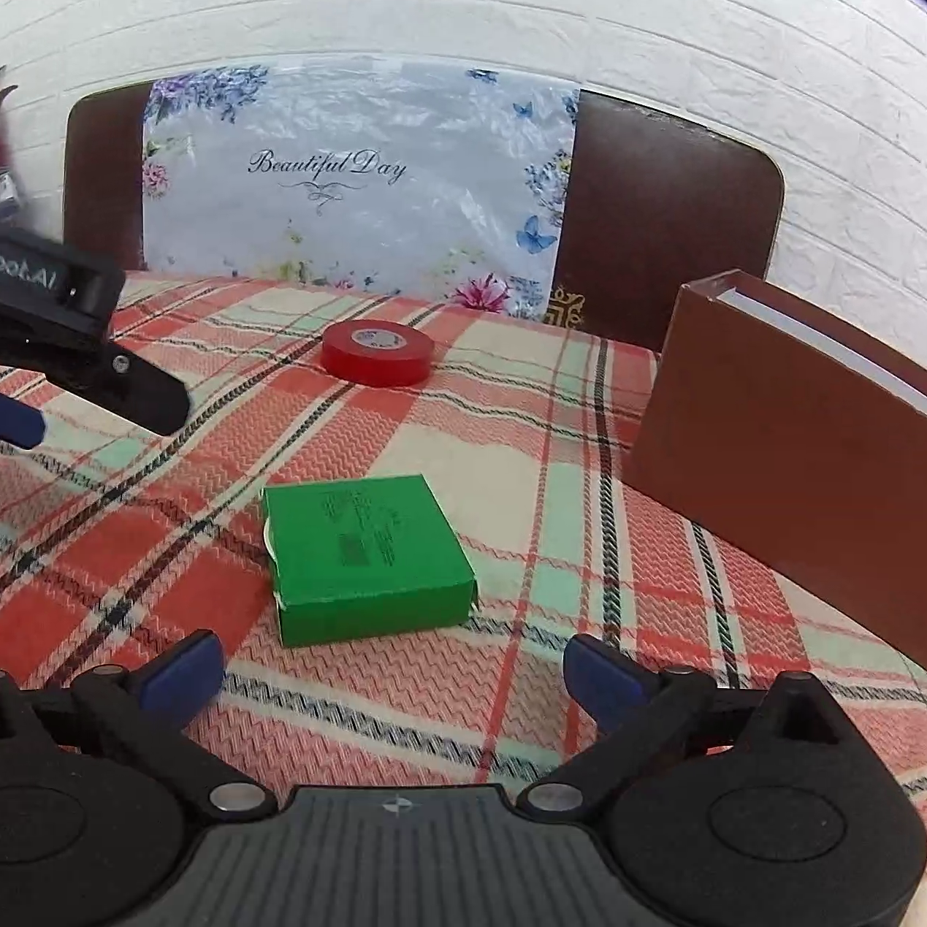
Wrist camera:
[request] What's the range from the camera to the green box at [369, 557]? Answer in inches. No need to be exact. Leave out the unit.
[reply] 6
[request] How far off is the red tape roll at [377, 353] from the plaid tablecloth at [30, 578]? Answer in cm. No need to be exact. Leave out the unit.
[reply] 23
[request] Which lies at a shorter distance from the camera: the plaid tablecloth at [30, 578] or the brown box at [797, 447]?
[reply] plaid tablecloth
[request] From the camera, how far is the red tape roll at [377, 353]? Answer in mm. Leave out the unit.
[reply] 318
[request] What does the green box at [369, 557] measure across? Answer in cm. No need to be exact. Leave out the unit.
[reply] 6
